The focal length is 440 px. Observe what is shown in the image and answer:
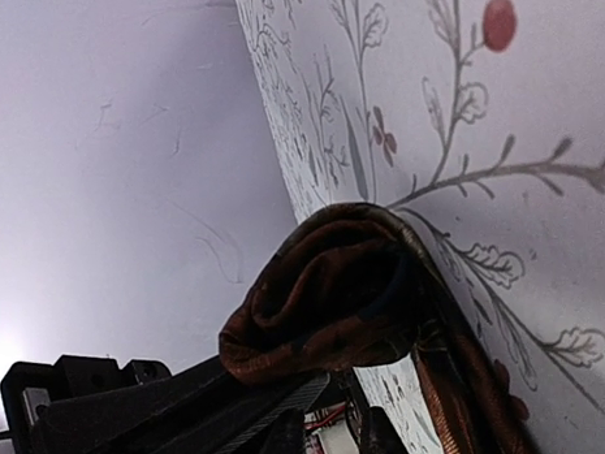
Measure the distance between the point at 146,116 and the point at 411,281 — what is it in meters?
0.527

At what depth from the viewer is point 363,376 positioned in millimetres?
357

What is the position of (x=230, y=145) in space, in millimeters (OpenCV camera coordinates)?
(-96, -109, 581)

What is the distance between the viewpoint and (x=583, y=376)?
0.047 m

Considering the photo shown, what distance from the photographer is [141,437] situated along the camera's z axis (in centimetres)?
10.5

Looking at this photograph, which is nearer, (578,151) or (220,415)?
(578,151)

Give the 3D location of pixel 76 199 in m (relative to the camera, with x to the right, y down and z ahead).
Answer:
(-0.319, -0.034, 0.571)

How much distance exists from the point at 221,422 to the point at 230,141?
0.511m

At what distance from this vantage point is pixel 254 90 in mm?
555

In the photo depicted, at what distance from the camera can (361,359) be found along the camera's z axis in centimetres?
10.6

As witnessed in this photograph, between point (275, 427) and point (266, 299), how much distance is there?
31 mm

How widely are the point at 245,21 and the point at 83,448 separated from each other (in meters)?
0.392

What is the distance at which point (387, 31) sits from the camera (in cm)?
7.6

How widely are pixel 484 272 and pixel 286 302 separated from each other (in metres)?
0.047

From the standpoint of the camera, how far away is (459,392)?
3.27 inches

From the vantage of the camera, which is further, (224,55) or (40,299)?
(40,299)

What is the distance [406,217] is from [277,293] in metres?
0.036

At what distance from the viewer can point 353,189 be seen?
0.513 feet

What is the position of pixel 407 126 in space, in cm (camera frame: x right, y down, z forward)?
(2.1, -2.0, 8.4)

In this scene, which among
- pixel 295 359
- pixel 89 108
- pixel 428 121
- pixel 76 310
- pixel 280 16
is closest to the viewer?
pixel 428 121

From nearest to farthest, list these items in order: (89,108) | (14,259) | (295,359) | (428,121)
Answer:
(428,121) < (295,359) < (89,108) < (14,259)

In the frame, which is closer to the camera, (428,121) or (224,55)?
(428,121)

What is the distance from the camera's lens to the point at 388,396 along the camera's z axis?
247 mm
